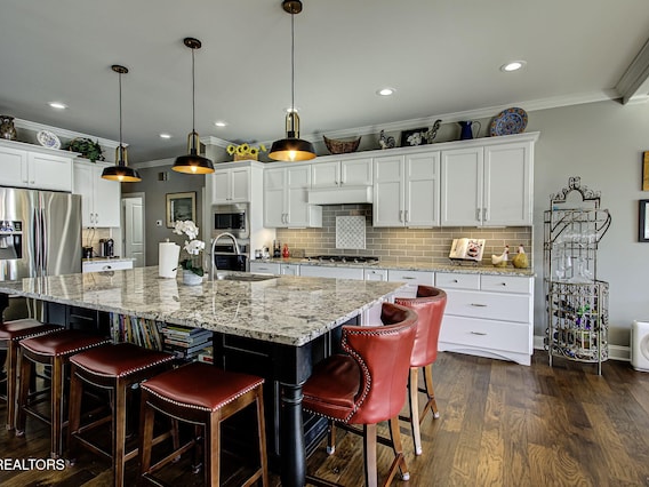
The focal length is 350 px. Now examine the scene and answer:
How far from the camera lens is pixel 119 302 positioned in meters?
1.86

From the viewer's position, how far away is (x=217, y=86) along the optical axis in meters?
3.48

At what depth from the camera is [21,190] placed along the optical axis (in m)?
4.01

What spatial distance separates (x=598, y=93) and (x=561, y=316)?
7.49 ft

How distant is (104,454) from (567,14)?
3745mm

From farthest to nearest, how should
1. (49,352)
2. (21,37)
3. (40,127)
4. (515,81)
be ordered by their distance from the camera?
(40,127) → (515,81) → (21,37) → (49,352)

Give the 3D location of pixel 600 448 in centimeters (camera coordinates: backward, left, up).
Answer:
(-208, -163, -121)

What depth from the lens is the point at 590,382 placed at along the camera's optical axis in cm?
302

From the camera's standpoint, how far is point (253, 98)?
3.81 m

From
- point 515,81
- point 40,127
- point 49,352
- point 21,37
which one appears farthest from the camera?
point 40,127

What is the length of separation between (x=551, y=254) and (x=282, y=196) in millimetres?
3401

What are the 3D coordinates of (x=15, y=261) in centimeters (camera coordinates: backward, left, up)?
(-399, 347, -20)

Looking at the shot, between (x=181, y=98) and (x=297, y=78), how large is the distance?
4.57 feet

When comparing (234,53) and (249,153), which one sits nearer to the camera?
(234,53)

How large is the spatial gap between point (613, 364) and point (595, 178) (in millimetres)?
1865

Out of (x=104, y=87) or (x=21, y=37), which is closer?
(x=21, y=37)

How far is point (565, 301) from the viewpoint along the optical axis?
349 centimetres

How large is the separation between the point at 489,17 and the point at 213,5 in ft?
5.96

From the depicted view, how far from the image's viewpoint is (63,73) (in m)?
3.21

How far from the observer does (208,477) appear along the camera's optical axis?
4.37 ft

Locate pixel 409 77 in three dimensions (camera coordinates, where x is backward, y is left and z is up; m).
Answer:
(-3.25, -0.79, 1.53)

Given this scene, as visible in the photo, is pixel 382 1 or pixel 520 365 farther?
pixel 520 365

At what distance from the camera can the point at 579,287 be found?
3.37 metres
